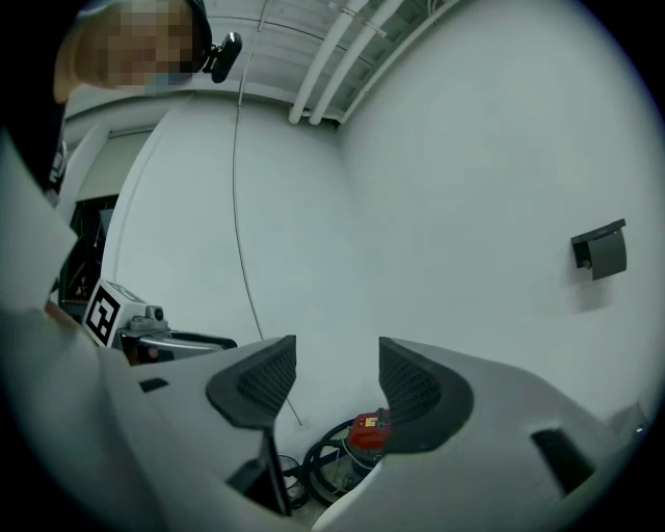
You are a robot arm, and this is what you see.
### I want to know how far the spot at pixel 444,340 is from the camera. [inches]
It's roughly 23.7 in from the lens.

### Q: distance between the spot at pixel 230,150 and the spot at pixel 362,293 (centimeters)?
Estimated: 130.9 cm.

